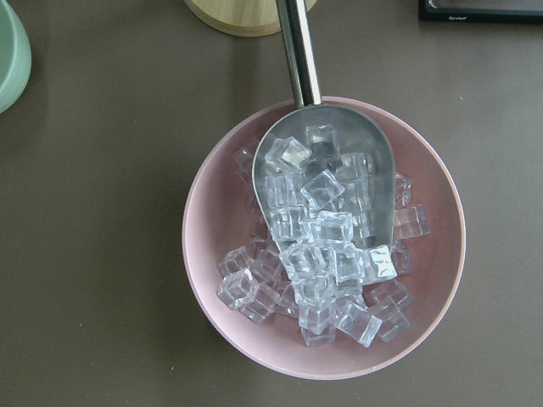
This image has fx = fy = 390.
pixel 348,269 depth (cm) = 27
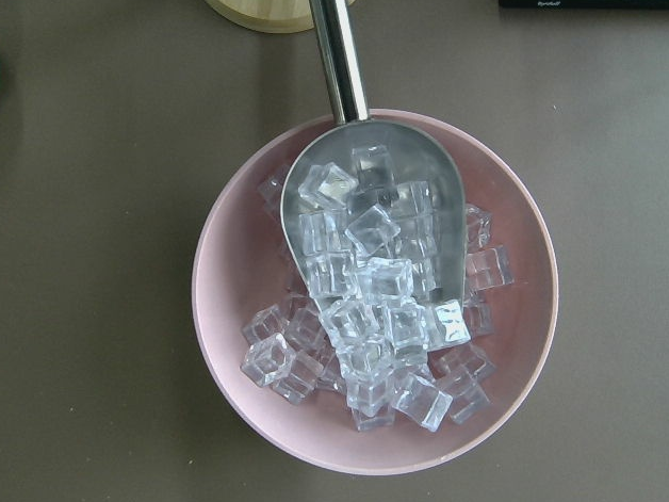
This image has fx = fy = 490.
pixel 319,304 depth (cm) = 28
